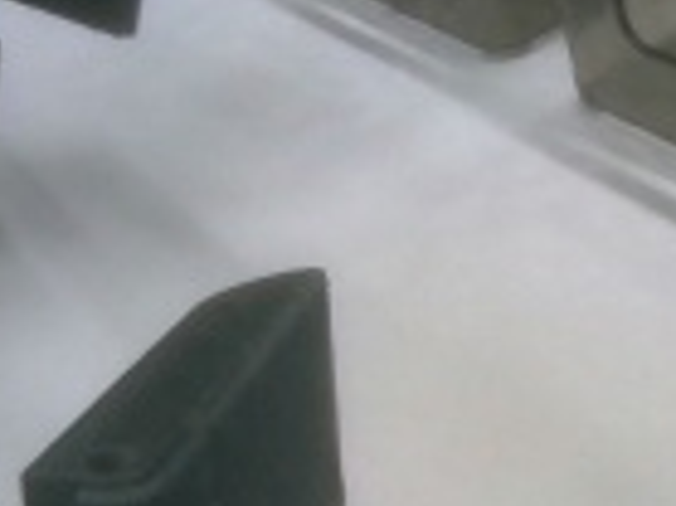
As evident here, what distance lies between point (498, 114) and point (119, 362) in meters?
0.137

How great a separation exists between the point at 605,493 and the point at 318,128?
187mm

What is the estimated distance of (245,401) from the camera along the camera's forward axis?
0.081 m

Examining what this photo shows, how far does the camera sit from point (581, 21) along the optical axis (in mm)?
305

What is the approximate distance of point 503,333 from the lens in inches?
10.25

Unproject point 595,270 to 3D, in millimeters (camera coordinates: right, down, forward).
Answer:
(67, 4, 268)

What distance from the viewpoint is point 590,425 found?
0.749 feet

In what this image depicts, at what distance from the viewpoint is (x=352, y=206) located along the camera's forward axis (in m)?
0.322

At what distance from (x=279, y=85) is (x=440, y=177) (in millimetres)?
97

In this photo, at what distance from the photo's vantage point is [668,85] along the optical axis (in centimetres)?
28.3

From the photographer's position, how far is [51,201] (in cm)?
37.2

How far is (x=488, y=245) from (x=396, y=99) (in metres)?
0.095

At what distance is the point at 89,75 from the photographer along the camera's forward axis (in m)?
0.440

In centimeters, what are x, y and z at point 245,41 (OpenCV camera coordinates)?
(-3.3, -8.2, 43.0)

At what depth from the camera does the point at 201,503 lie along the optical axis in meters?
0.074

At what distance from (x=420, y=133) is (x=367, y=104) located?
1.23 inches

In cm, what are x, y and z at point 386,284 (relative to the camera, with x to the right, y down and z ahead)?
(1.4, 0.8, 28.9)
